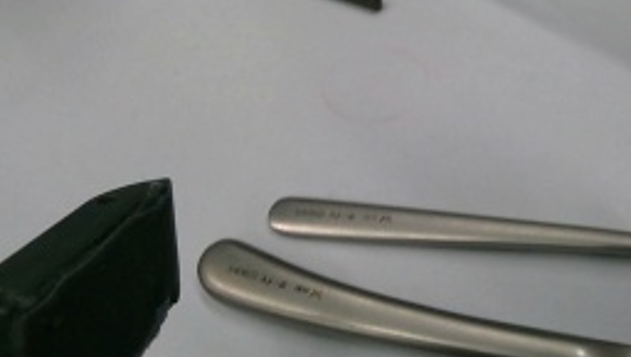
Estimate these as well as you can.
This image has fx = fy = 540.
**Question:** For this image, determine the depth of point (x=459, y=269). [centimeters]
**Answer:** Around 14.4 cm

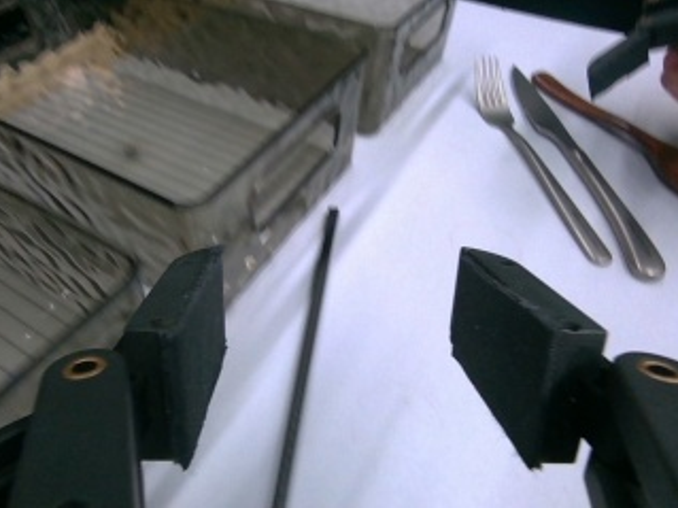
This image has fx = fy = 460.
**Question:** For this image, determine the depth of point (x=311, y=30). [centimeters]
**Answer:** Around 28.9 cm

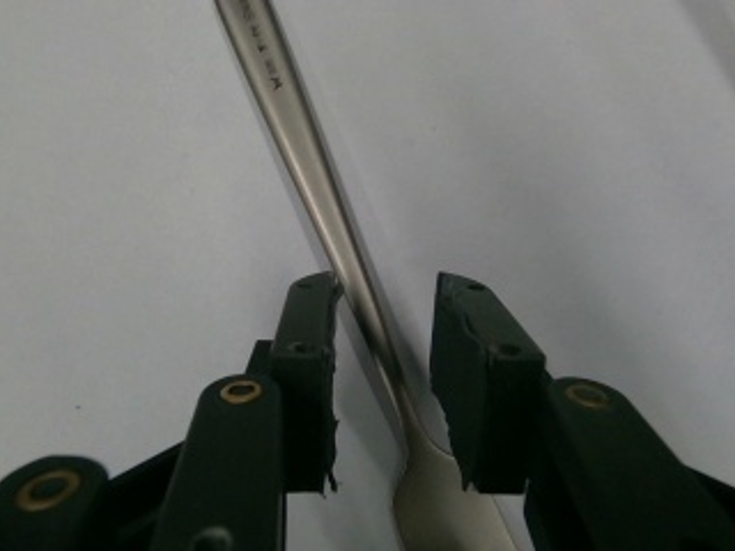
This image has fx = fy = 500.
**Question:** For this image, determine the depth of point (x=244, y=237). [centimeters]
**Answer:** Around 11.9 cm

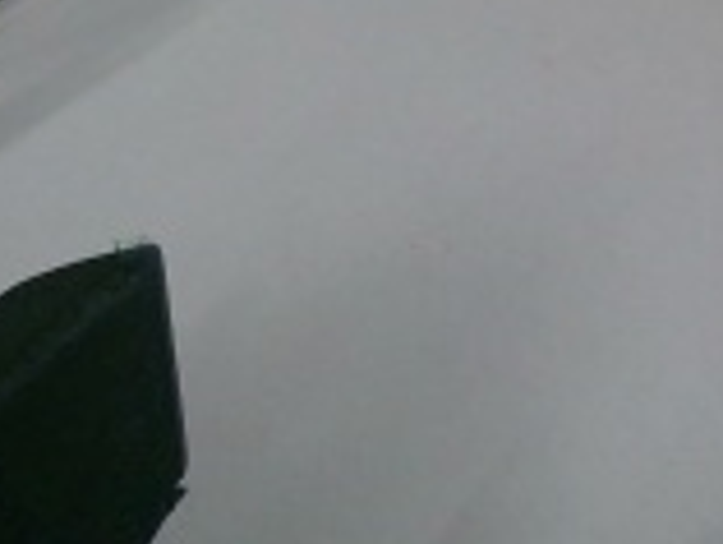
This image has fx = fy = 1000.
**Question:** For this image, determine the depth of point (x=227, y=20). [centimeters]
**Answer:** Around 20.3 cm

